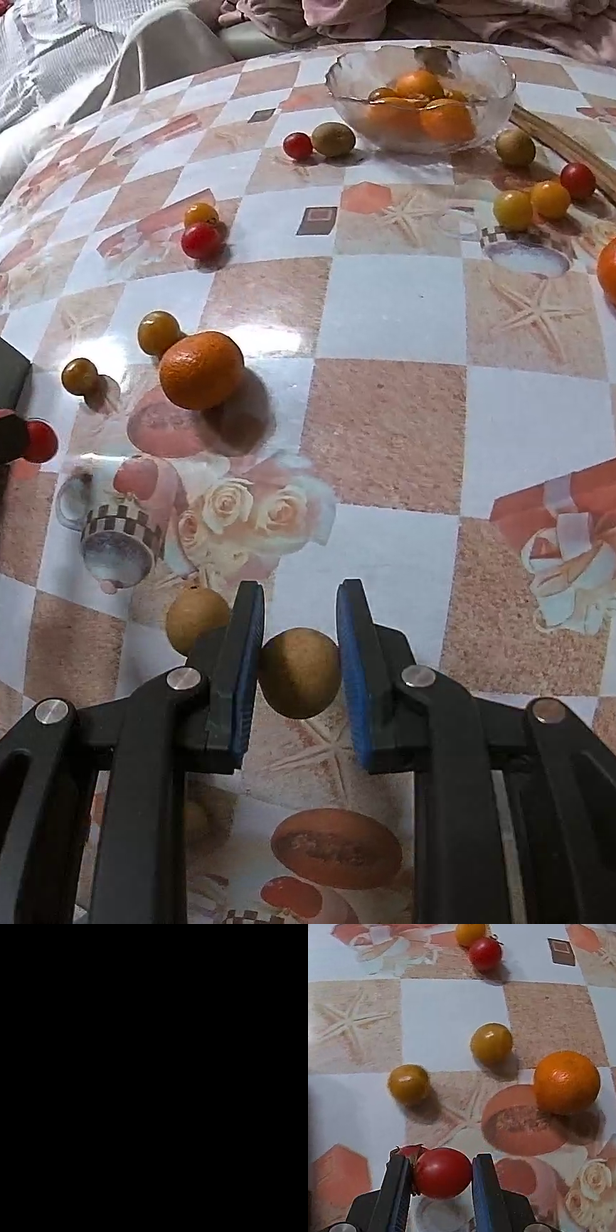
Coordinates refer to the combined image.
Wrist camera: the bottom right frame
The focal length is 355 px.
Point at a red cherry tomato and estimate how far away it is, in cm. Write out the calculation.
Location: (444, 1173)
Edge pixels: (442, 1147), (442, 1200)
Size in the image = 1200 − 1147 = 53 px
Physical size ≈ 2.0 cm
Distance = focal length × physical size ÷ size in the image = 355 × 2.0 ÷ 53 = 13.4 cm
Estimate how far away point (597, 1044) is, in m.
0.218
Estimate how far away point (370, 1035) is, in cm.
20.1
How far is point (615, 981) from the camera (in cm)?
24.2
